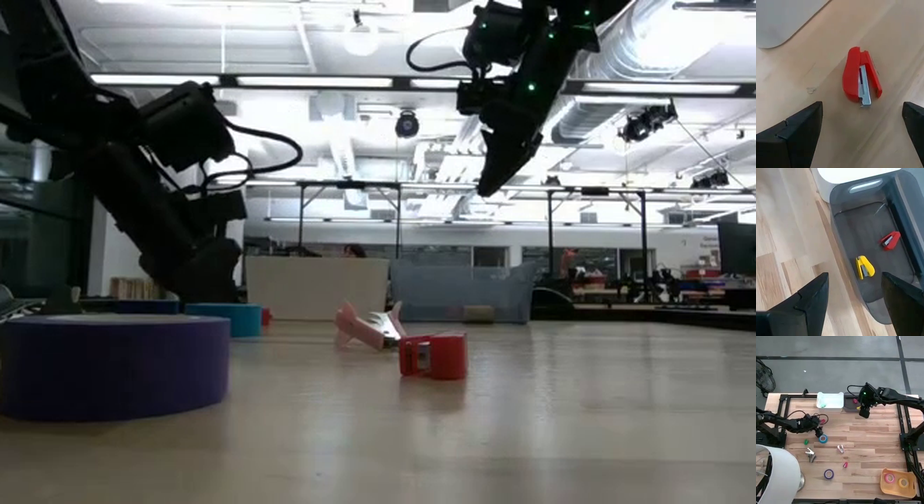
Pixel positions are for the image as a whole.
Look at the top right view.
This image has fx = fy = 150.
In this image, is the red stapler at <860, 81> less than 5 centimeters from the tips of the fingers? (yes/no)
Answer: yes
